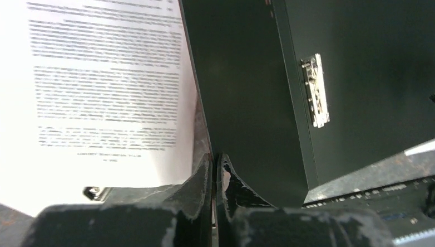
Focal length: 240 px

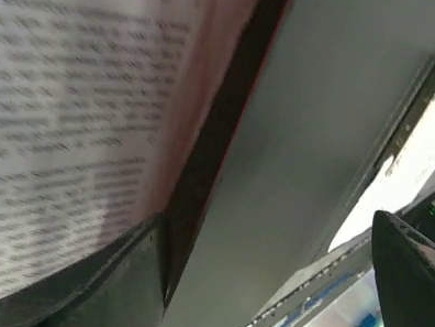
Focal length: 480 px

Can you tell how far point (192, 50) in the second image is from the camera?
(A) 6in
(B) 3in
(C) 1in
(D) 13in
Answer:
(A)
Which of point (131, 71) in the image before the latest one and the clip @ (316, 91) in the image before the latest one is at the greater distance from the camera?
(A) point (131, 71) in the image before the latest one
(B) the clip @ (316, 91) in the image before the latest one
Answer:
(B)
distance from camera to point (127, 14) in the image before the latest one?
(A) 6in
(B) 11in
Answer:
(B)
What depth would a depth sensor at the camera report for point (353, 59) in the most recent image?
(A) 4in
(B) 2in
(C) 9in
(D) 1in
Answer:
(C)
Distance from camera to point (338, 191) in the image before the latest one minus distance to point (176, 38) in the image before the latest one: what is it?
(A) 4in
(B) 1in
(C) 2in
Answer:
(A)
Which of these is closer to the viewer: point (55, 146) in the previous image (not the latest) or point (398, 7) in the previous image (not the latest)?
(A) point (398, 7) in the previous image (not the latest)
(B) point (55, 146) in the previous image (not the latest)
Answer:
(B)
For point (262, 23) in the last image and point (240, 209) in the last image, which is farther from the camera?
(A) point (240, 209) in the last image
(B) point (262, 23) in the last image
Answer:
(A)
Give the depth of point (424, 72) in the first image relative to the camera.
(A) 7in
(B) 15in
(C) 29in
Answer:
(B)
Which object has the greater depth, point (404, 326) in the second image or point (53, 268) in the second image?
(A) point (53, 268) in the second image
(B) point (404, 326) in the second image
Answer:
(A)
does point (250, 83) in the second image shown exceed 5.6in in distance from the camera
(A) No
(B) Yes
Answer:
(B)
